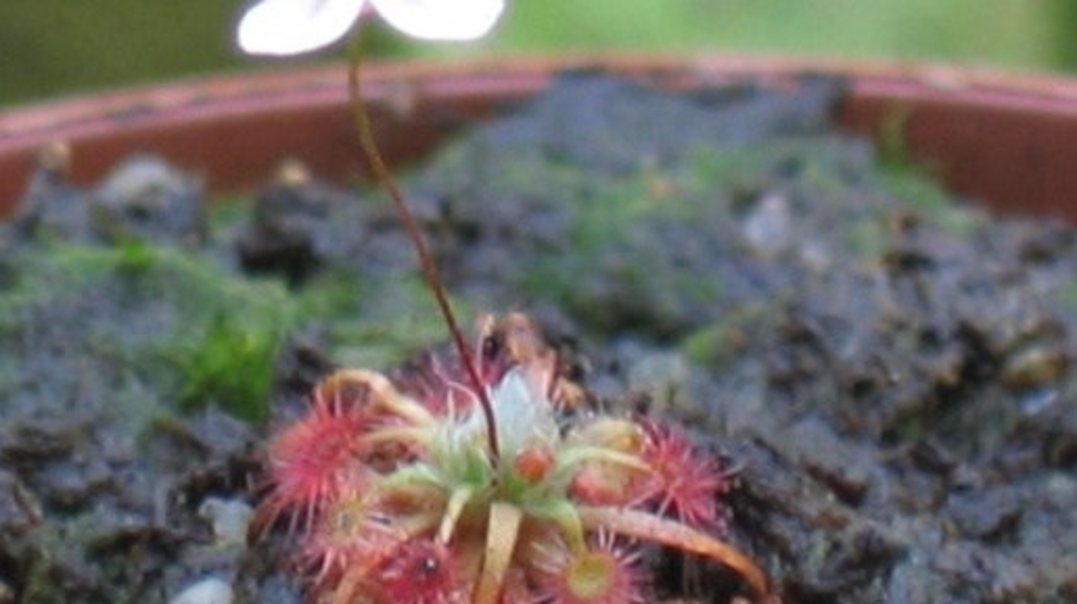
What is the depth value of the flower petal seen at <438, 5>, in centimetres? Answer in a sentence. The depth of the flower petal seen at <438, 5> is 9.8 cm.
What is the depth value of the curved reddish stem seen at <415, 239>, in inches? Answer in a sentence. The distance between the lens and the curved reddish stem seen at <415, 239> is 3.9 in.
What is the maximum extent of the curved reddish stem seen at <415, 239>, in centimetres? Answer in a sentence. The span of the curved reddish stem seen at <415, 239> along its longest direction is 1.3 cm.
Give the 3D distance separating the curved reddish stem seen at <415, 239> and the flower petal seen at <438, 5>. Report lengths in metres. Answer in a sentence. The flower petal seen at <438, 5> lies at a distance from the curved reddish stem seen at <415, 239> of about 0.007 m.
